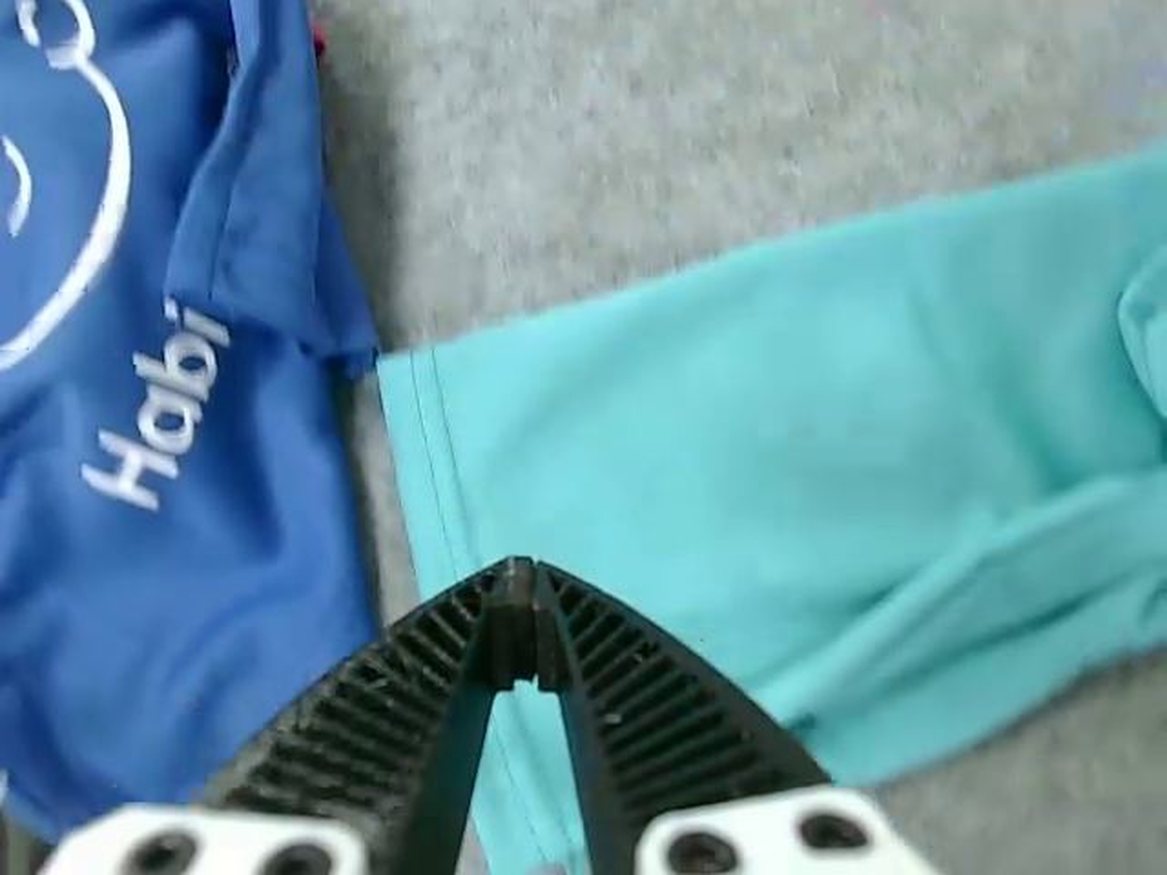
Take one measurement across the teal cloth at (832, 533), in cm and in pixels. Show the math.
Physical span ≈ 14.9 cm
Edges: (763, 245), (892, 777)
Span in the image = sqrt((892 - 763)^2 + (777 - 245)^2) = 547 px
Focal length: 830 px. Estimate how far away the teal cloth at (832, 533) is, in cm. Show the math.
Distance from the camera = focal length * physical span / span in the image = 830 * 14.9 / 547 = 22.6 cm
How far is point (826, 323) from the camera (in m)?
0.238
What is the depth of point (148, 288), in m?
0.210
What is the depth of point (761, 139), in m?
0.252
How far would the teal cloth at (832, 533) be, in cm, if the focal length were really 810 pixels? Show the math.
Distance from the camera = focal length * physical span / span in the image = 810 * 14.9 / 547 = 22.1 cm
